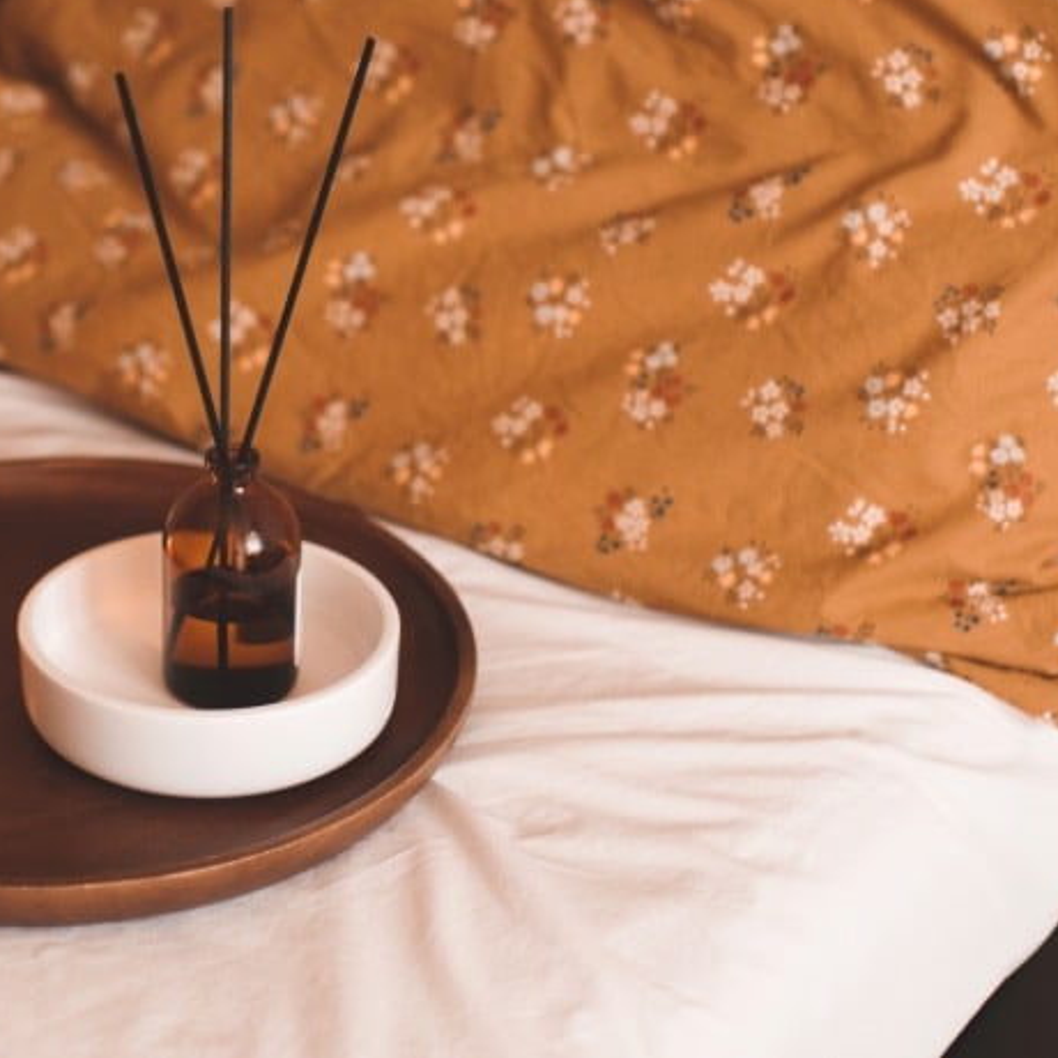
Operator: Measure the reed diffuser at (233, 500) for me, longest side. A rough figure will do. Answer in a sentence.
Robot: The physical length of the reed diffuser at (233, 500) comes to roughly 26 cm.
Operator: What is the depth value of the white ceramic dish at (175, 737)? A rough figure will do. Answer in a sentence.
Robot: The distance between the lens and the white ceramic dish at (175, 737) is 110 cm.
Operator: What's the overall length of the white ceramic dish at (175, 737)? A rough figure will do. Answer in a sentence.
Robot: The span of the white ceramic dish at (175, 737) along its longest direction is 14 cm.
